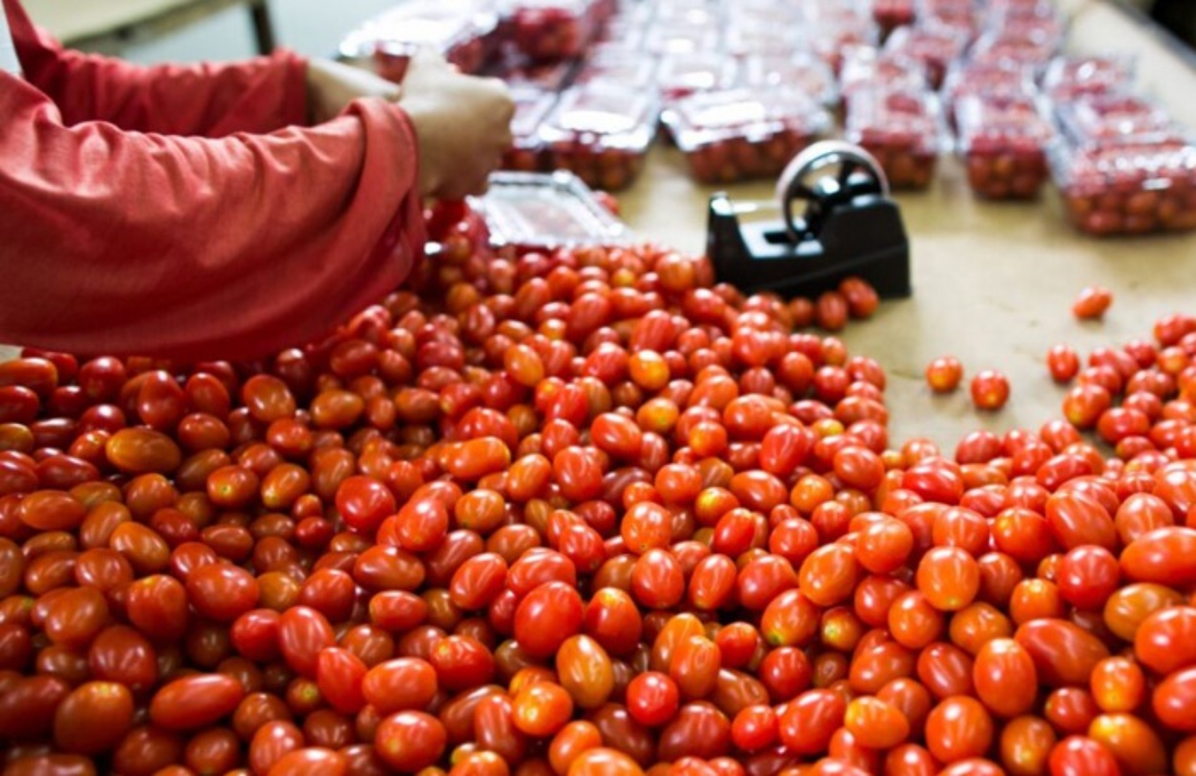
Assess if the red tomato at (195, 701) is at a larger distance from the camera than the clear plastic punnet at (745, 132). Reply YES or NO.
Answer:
NO
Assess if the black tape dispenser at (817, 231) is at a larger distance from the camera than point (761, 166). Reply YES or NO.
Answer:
NO
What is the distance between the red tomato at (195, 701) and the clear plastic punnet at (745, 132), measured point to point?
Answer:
Straight line: 68.1 cm.
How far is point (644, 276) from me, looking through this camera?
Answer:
It's roughly 106.9 cm from the lens.
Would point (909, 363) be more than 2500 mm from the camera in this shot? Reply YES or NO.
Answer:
NO
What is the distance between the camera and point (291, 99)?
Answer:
Close to 104.6 cm.
